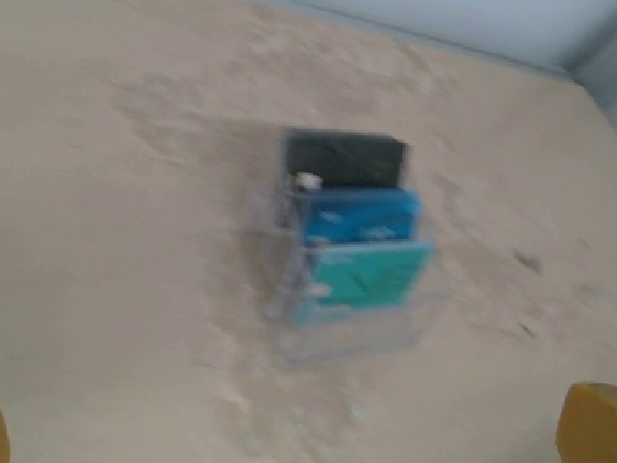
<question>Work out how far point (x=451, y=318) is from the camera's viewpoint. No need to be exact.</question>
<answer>approx. 408 mm</answer>
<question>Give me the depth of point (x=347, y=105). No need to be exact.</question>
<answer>approx. 486 mm</answer>
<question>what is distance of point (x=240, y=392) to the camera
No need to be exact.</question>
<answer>approx. 297 mm</answer>
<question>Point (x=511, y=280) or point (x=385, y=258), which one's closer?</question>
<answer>point (x=385, y=258)</answer>
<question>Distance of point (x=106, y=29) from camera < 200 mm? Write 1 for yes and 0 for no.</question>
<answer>0</answer>
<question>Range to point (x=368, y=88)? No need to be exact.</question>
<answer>approx. 516 mm</answer>
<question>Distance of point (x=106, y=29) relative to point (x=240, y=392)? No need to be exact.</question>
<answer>approx. 272 mm</answer>
